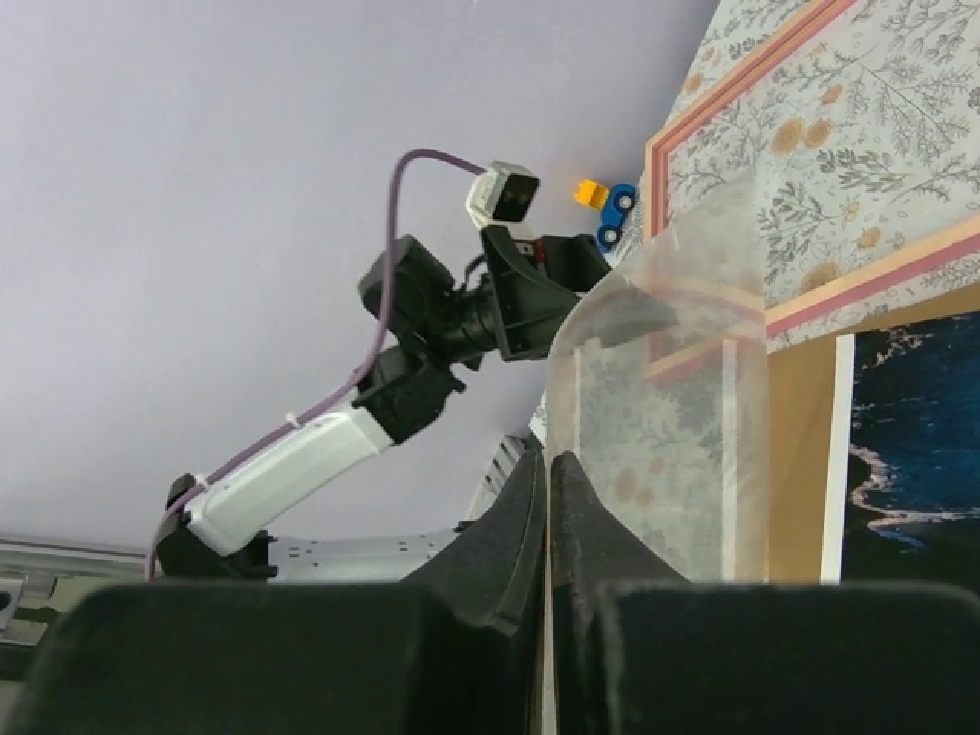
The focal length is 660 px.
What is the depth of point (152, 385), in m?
0.820
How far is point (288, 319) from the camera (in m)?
0.849
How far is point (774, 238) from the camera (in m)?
0.646
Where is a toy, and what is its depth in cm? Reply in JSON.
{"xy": [613, 199], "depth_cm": 88.8}
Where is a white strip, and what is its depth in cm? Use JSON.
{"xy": [842, 386], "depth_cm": 52.9}
